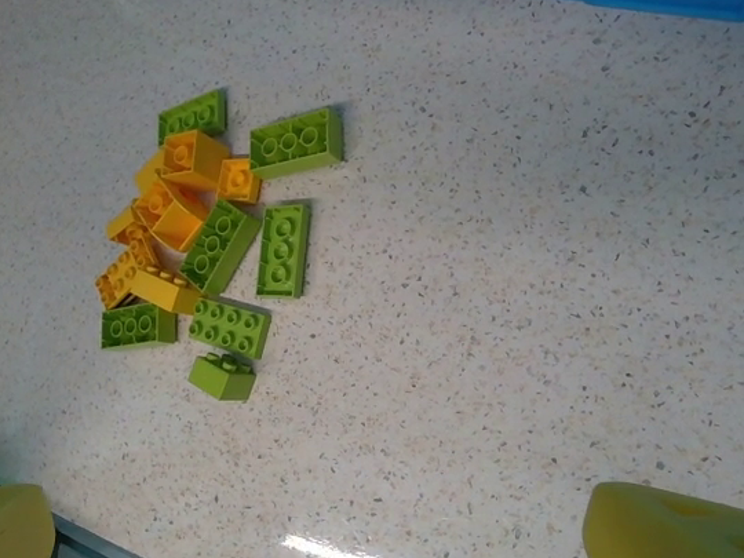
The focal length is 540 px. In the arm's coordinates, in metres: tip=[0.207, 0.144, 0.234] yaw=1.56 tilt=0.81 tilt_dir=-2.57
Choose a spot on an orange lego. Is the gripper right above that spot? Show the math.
Orange lego: pixel (193, 156)
Where the gripper would land: (529, 443)
Gap right in the image ≈ -0.202 m
Gap up in the image ≈ 0.198 m
Image right, in the arm's axes = (cos(yaw), sin(yaw)) = (cos(1.56), sin(1.56)) = (0.011, 1.000)
Image up, in the arm's axes = (-sin(yaw), cos(yaw)) = (-1.000, 0.011)
Move = gap right × image right + gap up × image up = -0.202 × (0.011, 1.000) + 0.198 × (-1.000, 0.011) = (-0.200, -0.200) m
Goal = tip + move = (0.207, 0.144) + (-0.200, -0.200) = (0.007, -0.056) m
Distance to move = √((-0.200)² + (-0.200)²) = 0.283 m
Lined up (within 0.02 m)? 0.283 ≥ 0.02, so no
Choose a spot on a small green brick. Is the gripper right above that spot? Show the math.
Small green brick: pixel (138, 325)
Where the gripper would land: (529, 443)
Gap right in the image ≈ -0.277 m
Gap up in the image ≈ 0.086 m
Image right, in the arm's axes = (cos(yaw), sin(yaw)) = (cos(1.56), sin(1.56)) = (0.011, 1.000)
Image up, in the arm's axes = (-sin(yaw), cos(yaw)) = (-1.000, 0.011)
Move = gap right × image right + gap up × image up = -0.277 × (0.011, 1.000) + 0.086 × (-1.000, 0.011) = (-0.089, -0.276) m
Goal = tip + move = (0.207, 0.144) + (-0.089, -0.276) = (0.118, -0.132) m
Distance to move = √((-0.089)² + (-0.276)²) = 0.290 m
Lined up (within 0.02 m)? 0.290 ≥ 0.02, so no
